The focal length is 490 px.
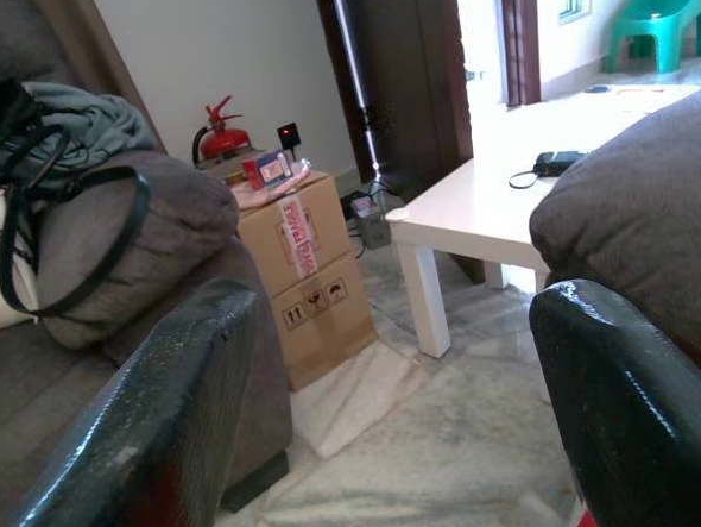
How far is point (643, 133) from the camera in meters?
0.406

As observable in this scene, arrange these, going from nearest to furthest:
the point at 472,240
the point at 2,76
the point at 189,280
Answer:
the point at 189,280
the point at 472,240
the point at 2,76

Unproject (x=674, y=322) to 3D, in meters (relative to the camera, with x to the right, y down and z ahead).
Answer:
(0.222, 0.041, 0.321)

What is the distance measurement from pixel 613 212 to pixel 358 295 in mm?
785

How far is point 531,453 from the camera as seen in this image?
82.2 cm

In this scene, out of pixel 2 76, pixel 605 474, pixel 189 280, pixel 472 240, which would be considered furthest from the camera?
pixel 2 76

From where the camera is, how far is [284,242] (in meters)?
0.972

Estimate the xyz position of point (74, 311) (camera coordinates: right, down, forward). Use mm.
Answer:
(-333, 58, 581)

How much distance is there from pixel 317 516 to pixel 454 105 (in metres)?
0.861

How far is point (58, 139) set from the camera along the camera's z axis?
2.775 feet

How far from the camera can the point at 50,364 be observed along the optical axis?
62.5cm

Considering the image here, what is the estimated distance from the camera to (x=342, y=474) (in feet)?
2.902

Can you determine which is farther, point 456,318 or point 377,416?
point 456,318

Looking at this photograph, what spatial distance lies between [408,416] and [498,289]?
443 mm

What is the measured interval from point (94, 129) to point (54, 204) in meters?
0.194

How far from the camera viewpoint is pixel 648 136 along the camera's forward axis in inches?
15.72

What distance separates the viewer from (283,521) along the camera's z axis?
833 mm

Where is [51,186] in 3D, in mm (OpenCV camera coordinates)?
(-495, -128, 802)

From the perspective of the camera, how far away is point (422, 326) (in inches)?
40.90

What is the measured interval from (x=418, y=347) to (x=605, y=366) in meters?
1.065

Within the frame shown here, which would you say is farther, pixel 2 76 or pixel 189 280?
pixel 2 76

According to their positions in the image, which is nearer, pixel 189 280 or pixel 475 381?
pixel 189 280

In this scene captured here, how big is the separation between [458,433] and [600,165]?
64.6cm
